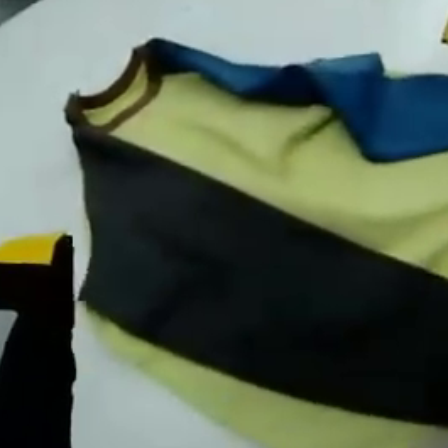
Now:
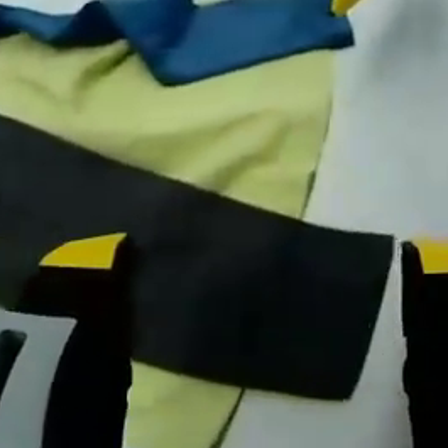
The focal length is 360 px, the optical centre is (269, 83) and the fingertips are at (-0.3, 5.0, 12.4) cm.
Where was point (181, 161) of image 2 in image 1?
[399, 243]
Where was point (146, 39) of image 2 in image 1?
[352, 112]
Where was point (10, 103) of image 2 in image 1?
[194, 154]
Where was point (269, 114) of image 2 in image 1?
out of view
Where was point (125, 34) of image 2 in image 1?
[331, 104]
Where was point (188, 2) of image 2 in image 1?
[381, 73]
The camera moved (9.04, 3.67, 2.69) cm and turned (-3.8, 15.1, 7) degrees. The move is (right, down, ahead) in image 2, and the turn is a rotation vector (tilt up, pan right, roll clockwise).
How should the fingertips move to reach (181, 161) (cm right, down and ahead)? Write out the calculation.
Same point in image 1: (399, 243)
Lens distortion: too large to triangulate
Estimated depth: about 20.8 cm
Right of the camera: about -5.3 cm
Down from the camera: about 4.6 cm
Offset = (right, down, depth) - fingertips = (-5.3, 4.6, 20.8) - (-0.3, 5.0, 12.4) = (-5.0, -0.4, 8.4) cm
Between the fingers? no
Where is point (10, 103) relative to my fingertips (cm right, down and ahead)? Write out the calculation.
Same point in image 1: (194, 154)
Lens distortion: too large to triangulate
Estimated depth: about 25.7 cm
Right of the camera: about -22.8 cm
Down from the camera: about 1.8 cm
Offset = (right, down, depth) - fingertips = (-22.8, 1.8, 25.7) - (-0.3, 5.0, 12.4) = (-22.5, -3.2, 13.3) cm
Between the fingers? no
